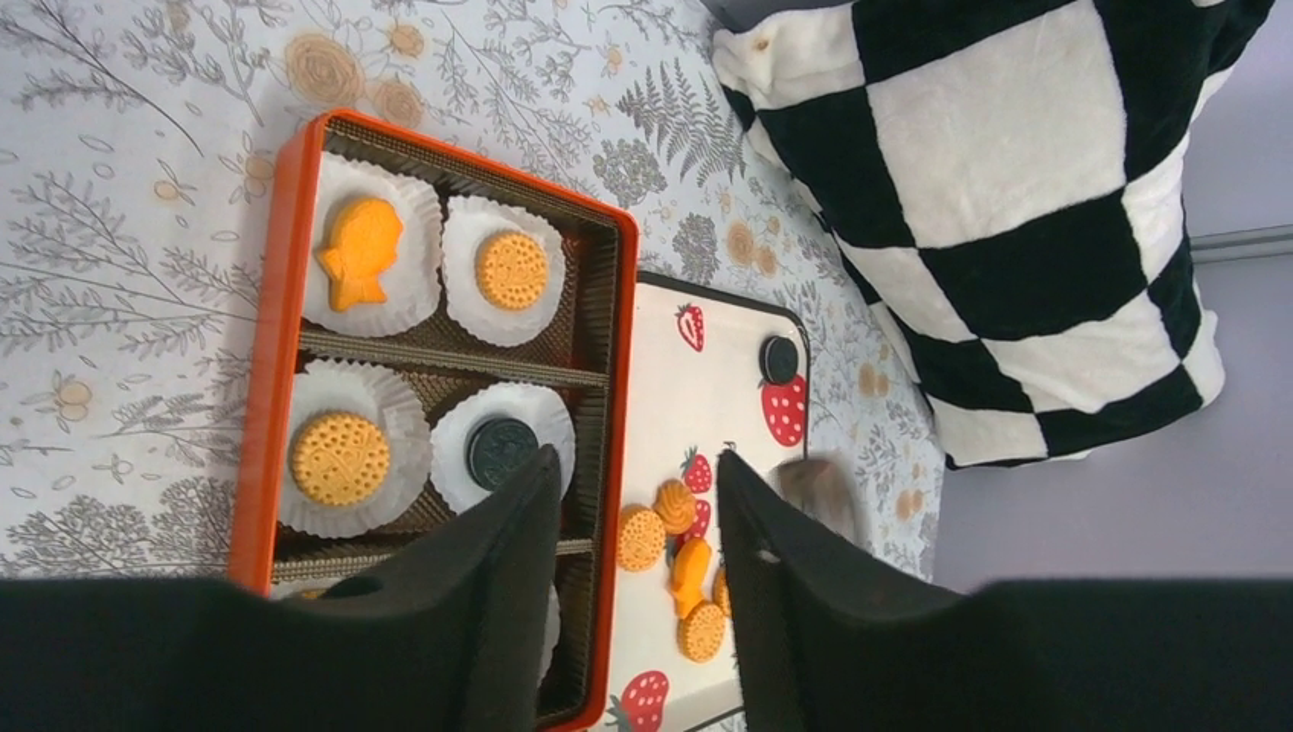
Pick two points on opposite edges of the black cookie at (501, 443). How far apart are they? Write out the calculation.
True size ≈ 4.5 cm
Opposite edges: (470, 476), (522, 423)
Apparent size = sqrt((522 - 470)^2 + (476 - 423)^2) = 74 px
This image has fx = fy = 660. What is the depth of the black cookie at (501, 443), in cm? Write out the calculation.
Distance = focal length * true size / apparent size = 660 * 4.5 / 74 = 40.1 cm
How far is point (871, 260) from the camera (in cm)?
62.6
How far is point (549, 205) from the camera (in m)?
0.399
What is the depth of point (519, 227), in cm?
41.6
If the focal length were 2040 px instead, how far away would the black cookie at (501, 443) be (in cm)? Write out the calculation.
Distance = focal length * true size / apparent size = 2040 * 4.5 / 74 = 124.1 cm
